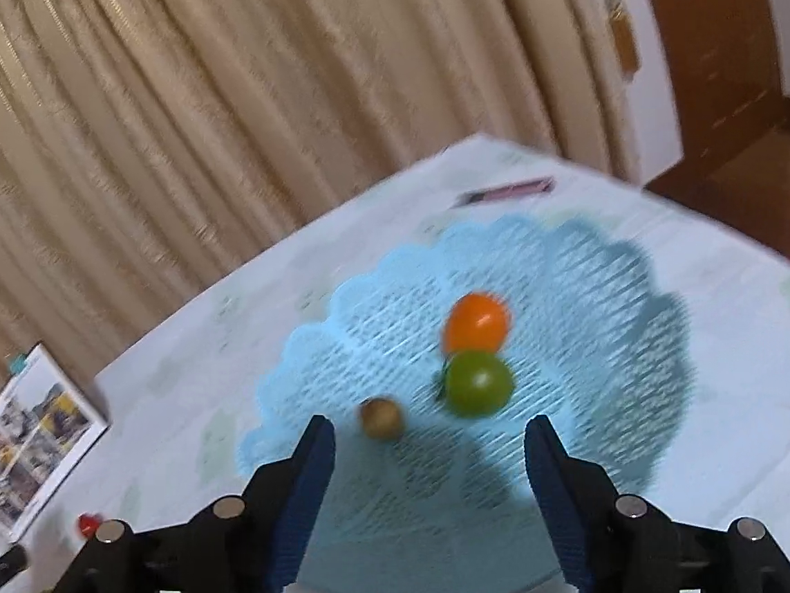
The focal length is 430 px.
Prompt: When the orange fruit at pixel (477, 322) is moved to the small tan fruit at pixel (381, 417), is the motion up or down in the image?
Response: down

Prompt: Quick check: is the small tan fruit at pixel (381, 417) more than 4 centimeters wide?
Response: no

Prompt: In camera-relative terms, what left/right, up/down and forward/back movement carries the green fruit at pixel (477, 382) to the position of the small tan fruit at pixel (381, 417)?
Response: 4.8 centimeters left / 2.2 centimeters down / 2.3 centimeters forward

